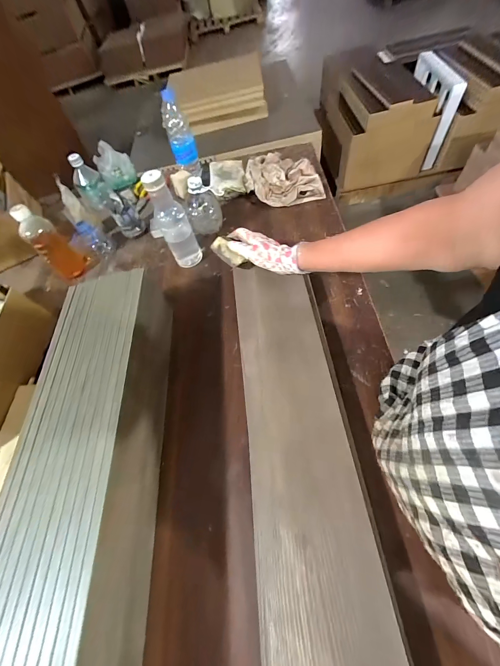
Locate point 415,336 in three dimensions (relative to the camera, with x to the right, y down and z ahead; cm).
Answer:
(83.9, 2.0, 135.1)

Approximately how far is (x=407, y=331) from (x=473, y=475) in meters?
1.34

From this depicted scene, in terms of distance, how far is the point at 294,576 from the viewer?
0.31m

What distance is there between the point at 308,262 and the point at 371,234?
0.348 feet

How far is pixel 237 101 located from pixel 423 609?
1.85 m

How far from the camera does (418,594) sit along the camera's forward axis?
0.31m

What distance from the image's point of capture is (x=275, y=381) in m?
0.43

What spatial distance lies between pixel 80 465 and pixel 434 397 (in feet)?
1.34

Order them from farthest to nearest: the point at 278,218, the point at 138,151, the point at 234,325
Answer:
the point at 138,151
the point at 278,218
the point at 234,325

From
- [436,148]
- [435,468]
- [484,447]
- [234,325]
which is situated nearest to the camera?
[484,447]

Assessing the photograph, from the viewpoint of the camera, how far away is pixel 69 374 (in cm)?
38.5

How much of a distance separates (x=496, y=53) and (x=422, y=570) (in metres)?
2.74

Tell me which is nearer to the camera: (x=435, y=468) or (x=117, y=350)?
(x=435, y=468)

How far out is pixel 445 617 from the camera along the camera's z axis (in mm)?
302

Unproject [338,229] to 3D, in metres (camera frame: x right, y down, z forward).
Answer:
(0.213, -0.250, 0.640)

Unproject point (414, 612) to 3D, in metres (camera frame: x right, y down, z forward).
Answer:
(0.190, 0.323, 0.308)

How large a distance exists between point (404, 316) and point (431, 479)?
4.295ft

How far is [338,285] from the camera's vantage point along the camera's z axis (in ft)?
1.81

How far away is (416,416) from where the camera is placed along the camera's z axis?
251 millimetres

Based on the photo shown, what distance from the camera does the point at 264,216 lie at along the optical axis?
28.02 inches

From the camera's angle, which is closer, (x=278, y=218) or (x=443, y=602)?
(x=443, y=602)

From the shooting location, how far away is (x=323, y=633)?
11.06 inches
